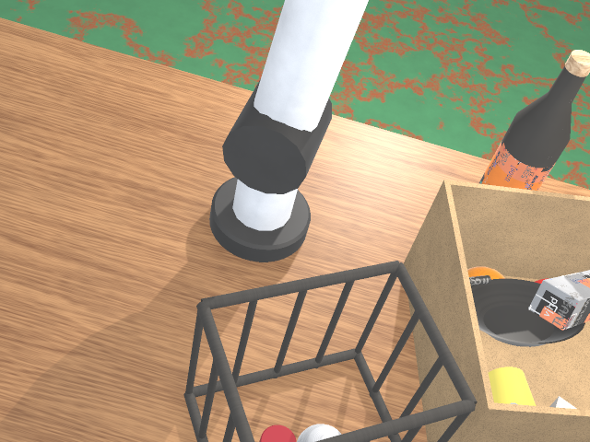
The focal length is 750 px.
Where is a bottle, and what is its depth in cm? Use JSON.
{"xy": [538, 132], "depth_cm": 94.6}
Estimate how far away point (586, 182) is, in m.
2.243
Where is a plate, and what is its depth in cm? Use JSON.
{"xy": [513, 315], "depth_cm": 89.8}
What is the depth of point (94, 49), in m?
1.202
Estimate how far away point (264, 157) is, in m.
0.854
